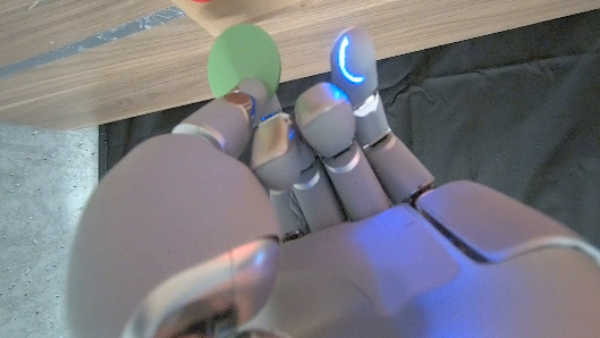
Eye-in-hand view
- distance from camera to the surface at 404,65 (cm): 49.6
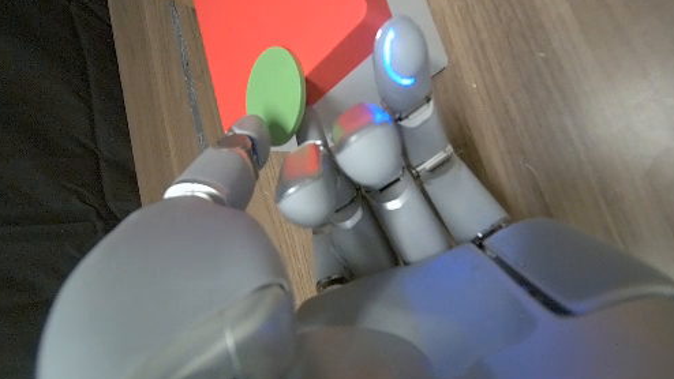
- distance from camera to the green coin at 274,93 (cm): 15.0
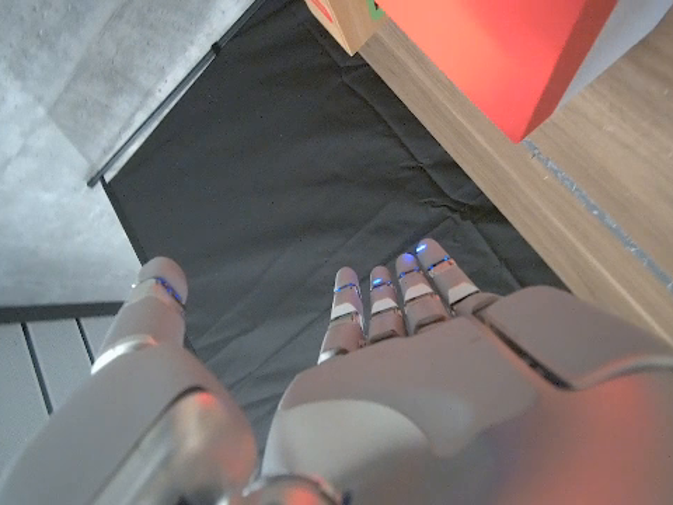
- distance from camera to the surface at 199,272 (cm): 86.5
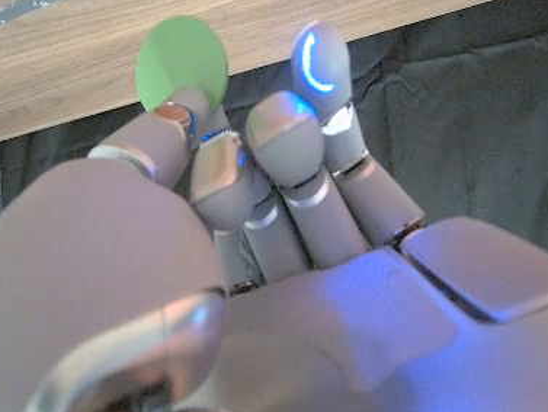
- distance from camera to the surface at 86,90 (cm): 46.4
